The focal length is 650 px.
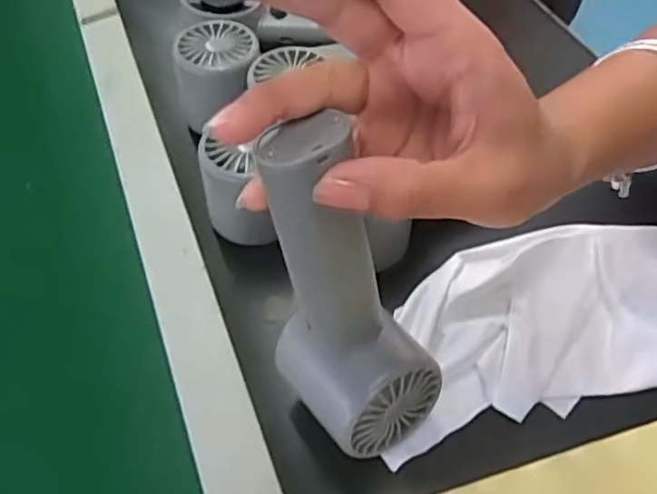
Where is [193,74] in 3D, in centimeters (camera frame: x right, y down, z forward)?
(-9.1, -11.7, 43.7)

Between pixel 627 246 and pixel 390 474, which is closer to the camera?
pixel 390 474

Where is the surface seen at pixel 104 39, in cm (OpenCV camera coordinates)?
(-17.9, -16.6, 51.7)

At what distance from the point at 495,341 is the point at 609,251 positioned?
0.081m

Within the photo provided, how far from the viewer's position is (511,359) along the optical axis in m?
0.320

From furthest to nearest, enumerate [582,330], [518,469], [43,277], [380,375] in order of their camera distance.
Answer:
[43,277]
[582,330]
[518,469]
[380,375]

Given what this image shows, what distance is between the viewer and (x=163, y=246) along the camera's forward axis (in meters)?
0.389

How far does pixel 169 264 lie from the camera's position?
0.381 meters

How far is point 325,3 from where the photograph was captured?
0.633 ft

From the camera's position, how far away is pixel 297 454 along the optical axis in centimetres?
31.1

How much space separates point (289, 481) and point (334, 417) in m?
0.049

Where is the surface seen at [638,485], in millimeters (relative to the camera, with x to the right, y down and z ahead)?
(136, 105, 284)

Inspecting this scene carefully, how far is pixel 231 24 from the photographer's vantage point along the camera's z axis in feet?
1.396

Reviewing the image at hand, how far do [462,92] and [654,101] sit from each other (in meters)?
0.140

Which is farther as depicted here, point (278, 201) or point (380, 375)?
point (380, 375)

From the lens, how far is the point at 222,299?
36.5cm

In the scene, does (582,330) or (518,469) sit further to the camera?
(582,330)

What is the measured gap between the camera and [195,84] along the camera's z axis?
43.7cm

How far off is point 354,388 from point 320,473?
0.060 m

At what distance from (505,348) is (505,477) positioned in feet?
0.204

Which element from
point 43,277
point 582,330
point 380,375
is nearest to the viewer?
point 380,375

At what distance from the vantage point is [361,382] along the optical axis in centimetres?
27.0

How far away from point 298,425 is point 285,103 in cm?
17.9
